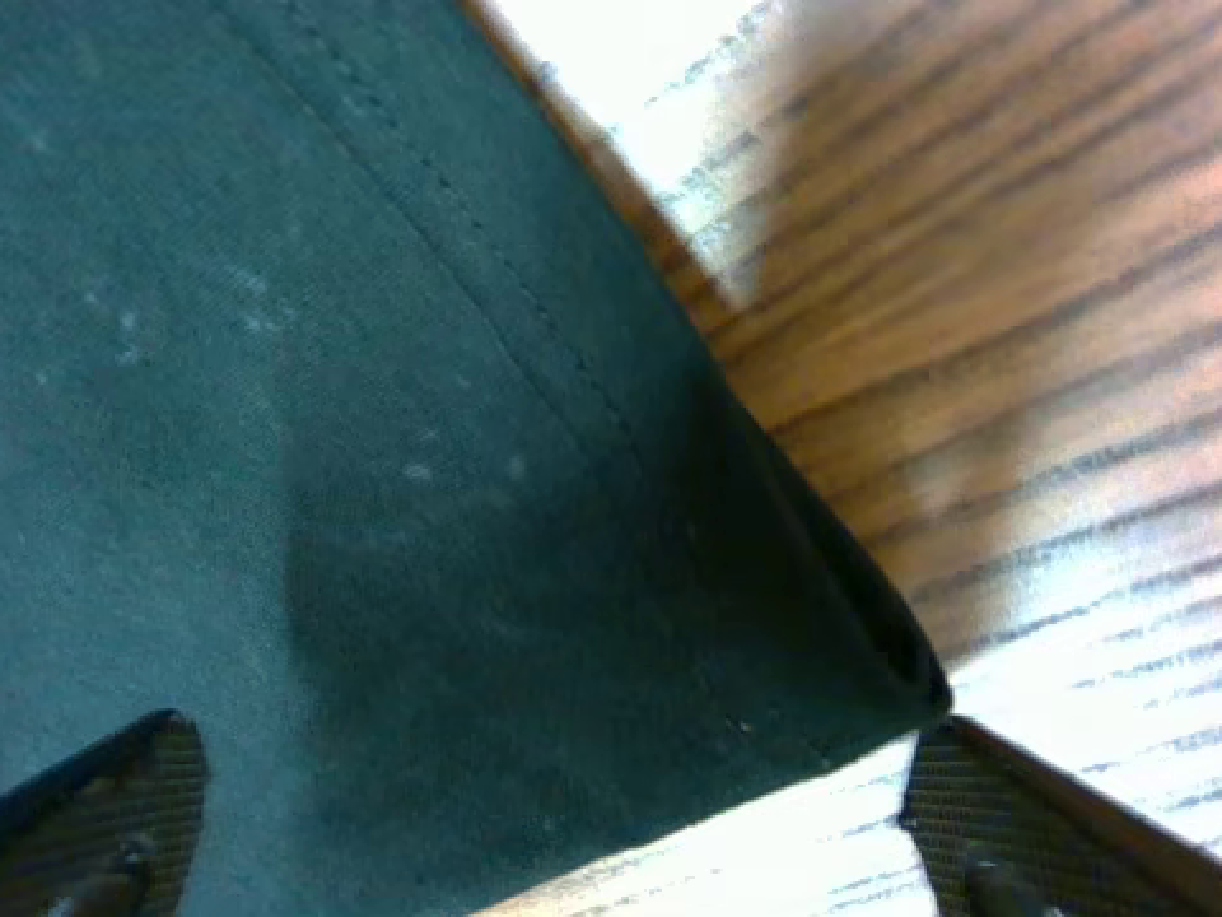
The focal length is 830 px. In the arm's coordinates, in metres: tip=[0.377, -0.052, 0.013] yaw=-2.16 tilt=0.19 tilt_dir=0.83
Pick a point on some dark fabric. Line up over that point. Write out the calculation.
Dark fabric: at (253, 441)
Going straight down, the gripper lands at: (573, 686)
Offset right in the picture ~ -0.040 m
Offset up in the picture ~ 0.031 m
Picture right, in the arm's axes = (cos(yaw), sin(yaw)) = (cos(-2.16), sin(-2.16)) = (-0.556, -0.831)
Picture up, in the arm's axes = (-sin(yaw), cos(yaw)) = (0.831, -0.556)
Move = offset right * picture right + offset up * picture up = -0.040 * (-0.556, -0.831) + 0.031 * (0.831, -0.556) = (0.048, 0.016) m
Target = tip + move = (0.377, -0.052) + (0.048, 0.016) = (0.425, -0.036) m
Length of the move = sqrt(0.048**2 + 0.016**2) = 0.051 m
Already lined up (within 0.02 m)? 0.051 >= 0.02, so no
